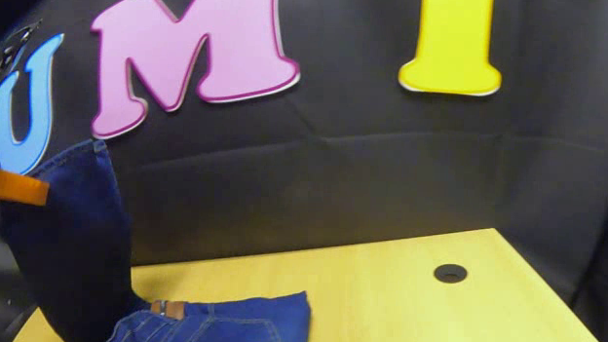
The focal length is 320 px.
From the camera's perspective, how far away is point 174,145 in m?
0.541

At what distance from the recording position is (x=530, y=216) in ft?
1.662

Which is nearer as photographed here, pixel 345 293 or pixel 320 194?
pixel 345 293

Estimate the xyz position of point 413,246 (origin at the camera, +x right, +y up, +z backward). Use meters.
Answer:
(0.213, -0.164, -0.564)

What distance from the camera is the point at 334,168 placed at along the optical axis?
1.809ft

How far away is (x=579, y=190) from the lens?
435 millimetres

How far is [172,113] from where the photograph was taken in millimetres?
514

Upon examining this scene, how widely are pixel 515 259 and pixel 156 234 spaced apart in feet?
2.405

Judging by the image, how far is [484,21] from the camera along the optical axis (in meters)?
0.408

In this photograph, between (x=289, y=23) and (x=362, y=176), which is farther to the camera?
(x=362, y=176)

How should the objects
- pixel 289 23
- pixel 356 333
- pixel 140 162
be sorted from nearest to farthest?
pixel 356 333 → pixel 289 23 → pixel 140 162

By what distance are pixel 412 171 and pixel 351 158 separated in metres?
0.115

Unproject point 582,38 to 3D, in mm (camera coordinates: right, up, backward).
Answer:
(449, 326, -354)

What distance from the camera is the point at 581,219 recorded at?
0.443 m

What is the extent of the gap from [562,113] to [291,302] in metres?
0.608

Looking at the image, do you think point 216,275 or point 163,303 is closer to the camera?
point 163,303

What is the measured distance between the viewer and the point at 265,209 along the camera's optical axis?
59.7 centimetres

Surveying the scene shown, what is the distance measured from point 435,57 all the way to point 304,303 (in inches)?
19.13

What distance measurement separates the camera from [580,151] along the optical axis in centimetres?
41.8

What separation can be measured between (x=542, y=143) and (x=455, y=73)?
0.745ft

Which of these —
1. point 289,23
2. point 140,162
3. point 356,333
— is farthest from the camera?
point 140,162

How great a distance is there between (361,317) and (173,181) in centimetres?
43.7

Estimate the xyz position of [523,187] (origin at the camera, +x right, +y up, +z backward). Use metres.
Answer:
(0.426, -0.016, -0.506)
